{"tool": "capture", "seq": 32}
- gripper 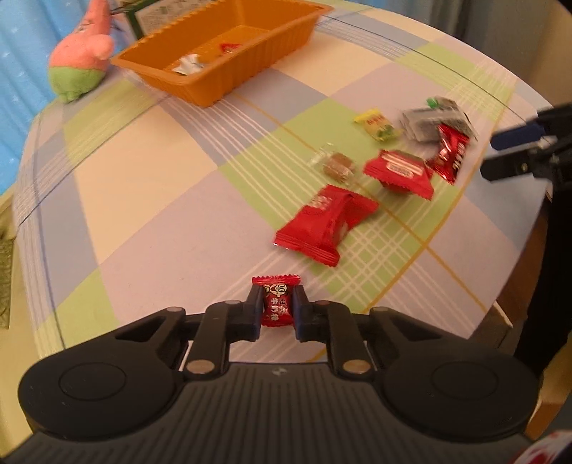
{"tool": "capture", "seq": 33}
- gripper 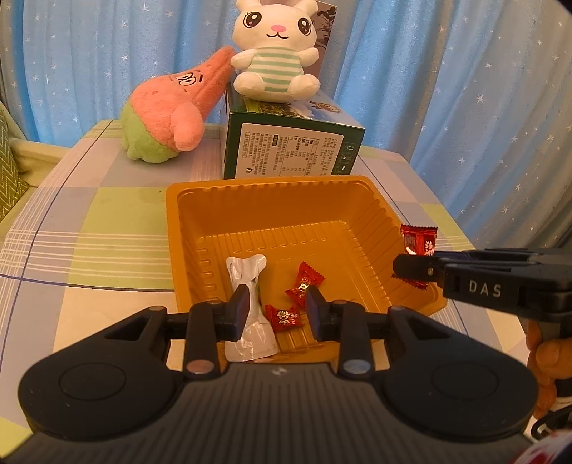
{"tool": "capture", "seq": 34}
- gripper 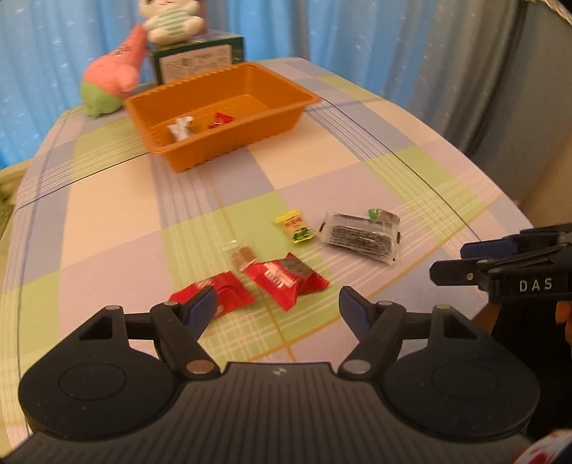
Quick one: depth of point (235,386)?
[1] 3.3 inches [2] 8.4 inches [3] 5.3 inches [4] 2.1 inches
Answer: [4] 2.1 inches
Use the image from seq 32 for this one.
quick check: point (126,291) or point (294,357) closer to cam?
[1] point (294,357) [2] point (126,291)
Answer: [1] point (294,357)
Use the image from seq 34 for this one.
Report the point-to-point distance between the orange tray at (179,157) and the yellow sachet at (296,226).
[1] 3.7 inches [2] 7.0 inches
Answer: [2] 7.0 inches
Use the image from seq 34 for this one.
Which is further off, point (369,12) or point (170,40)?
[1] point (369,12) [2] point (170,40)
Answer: [1] point (369,12)
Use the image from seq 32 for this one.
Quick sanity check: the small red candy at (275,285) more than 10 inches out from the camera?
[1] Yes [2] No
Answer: [2] No
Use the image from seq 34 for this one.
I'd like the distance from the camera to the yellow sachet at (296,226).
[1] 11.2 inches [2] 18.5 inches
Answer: [1] 11.2 inches
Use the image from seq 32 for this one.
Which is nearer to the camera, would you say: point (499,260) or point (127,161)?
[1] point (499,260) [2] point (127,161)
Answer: [1] point (499,260)
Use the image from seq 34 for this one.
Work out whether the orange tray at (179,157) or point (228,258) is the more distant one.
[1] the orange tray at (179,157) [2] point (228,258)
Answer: [1] the orange tray at (179,157)
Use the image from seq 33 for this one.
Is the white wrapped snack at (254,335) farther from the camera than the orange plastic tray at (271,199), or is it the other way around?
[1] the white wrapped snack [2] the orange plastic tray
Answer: [2] the orange plastic tray
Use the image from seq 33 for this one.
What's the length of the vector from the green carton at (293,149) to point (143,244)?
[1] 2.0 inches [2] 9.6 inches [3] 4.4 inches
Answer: [2] 9.6 inches
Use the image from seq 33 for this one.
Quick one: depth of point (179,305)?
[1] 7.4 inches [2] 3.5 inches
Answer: [1] 7.4 inches
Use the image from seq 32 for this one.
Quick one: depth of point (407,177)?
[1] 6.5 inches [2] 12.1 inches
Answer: [1] 6.5 inches
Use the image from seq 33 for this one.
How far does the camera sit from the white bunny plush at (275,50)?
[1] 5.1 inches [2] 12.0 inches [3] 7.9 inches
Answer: [2] 12.0 inches
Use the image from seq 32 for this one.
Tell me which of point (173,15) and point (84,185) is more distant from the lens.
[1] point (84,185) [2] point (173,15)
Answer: [2] point (173,15)
